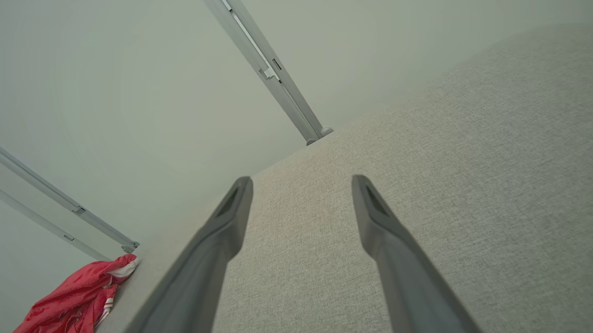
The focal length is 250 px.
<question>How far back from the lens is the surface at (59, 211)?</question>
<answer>97.0 cm</answer>
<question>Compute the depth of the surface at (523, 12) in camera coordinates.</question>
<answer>58.7 cm</answer>
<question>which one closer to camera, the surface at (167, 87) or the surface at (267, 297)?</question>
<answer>the surface at (267, 297)</answer>
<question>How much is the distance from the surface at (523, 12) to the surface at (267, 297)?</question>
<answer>84.4 cm</answer>
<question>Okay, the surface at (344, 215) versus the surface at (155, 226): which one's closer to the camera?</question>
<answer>the surface at (344, 215)</answer>
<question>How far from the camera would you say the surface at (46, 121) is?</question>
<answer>80.2 cm</answer>
